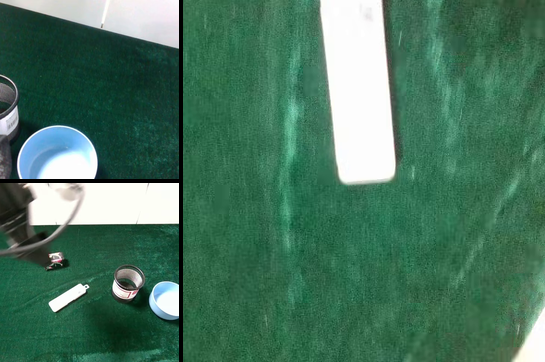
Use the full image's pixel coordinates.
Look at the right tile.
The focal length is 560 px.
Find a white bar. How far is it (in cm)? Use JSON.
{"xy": [359, 78], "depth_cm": 35.2}
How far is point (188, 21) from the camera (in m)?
0.36
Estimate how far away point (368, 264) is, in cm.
37.7
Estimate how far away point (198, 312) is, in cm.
38.7
